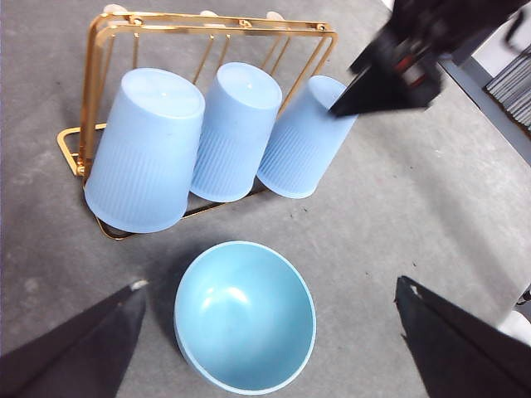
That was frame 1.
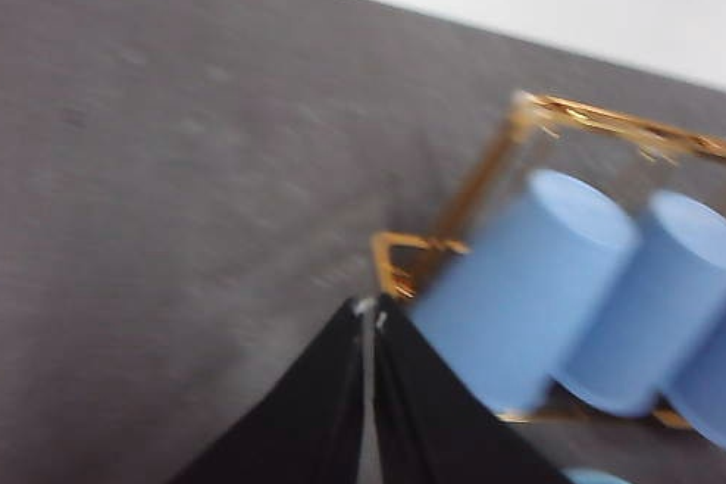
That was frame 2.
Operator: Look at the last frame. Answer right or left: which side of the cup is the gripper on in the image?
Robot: Left.
